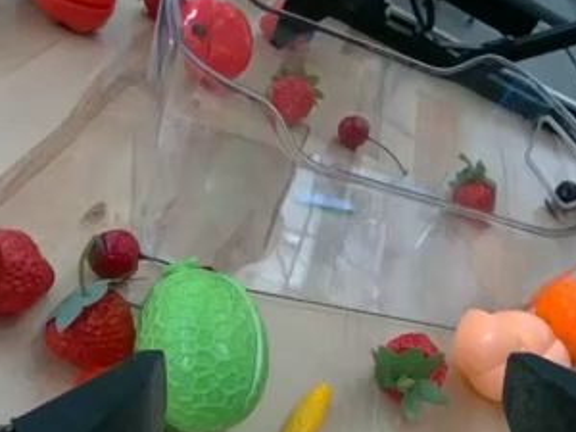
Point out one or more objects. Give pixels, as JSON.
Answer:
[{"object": "clear tupperware", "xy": [392, 187]}]

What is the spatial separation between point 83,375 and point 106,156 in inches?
4.55

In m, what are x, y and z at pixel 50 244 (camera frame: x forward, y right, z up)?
(0.239, -0.092, -0.011)

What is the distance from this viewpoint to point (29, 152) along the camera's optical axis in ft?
0.888

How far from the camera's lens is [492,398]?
0.275m

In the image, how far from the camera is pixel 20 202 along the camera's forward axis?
0.248m

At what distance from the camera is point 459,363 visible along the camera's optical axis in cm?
28.7

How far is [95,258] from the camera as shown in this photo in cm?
23.2

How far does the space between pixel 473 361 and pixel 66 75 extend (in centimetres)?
24.3

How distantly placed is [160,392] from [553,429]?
0.060m

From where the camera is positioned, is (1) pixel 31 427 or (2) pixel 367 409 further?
(2) pixel 367 409

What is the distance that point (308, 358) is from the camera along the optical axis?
24.6 centimetres

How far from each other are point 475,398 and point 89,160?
0.658 feet

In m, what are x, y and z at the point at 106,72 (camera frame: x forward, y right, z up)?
(0.335, -0.096, 0.076)

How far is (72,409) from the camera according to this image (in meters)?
0.077

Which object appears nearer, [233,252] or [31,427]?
[31,427]

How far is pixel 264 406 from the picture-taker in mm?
223

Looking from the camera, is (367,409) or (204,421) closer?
(204,421)
